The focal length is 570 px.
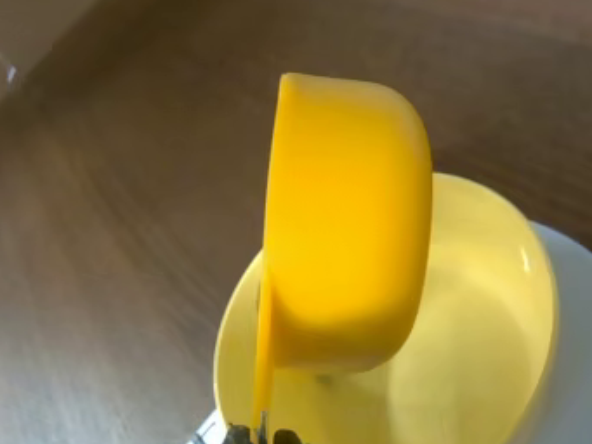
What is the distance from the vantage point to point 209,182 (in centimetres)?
42.6

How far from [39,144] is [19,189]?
6.8 cm

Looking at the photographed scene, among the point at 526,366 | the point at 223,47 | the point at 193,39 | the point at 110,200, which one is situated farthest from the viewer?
the point at 193,39

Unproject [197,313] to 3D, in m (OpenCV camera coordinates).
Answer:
(-0.063, 0.058, 0.352)

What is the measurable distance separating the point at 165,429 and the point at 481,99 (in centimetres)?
26.2

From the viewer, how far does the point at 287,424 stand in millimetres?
207

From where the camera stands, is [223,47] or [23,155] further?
[23,155]

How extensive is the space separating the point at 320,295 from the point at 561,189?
0.212 m

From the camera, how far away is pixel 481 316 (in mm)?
210

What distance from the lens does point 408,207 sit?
10.6 cm

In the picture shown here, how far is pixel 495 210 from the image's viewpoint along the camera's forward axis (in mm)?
186

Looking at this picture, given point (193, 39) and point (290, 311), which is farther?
point (193, 39)

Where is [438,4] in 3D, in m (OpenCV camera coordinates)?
(0.098, -0.151, 0.404)

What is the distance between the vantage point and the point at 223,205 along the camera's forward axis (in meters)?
0.401

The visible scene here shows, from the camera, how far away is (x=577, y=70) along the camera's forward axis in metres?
0.310

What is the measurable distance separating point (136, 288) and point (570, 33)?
0.317 meters

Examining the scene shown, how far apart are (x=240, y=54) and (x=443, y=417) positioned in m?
0.400

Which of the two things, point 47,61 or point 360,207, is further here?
point 47,61

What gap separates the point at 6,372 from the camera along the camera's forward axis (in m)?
0.426

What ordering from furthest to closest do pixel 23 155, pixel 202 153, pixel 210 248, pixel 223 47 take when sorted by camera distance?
pixel 23 155 → pixel 223 47 → pixel 202 153 → pixel 210 248

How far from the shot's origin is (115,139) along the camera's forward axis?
553mm

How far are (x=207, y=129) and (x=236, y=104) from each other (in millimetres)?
32

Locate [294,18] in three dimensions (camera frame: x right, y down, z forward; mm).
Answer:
(-2, -177, 500)
